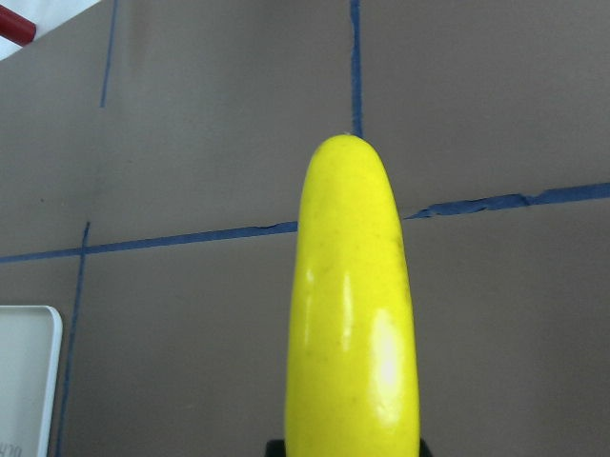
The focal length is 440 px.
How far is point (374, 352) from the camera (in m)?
0.125
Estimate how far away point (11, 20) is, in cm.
100.6
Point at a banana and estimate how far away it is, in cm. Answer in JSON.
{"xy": [353, 395], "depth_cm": 12.1}
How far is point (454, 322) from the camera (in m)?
0.318
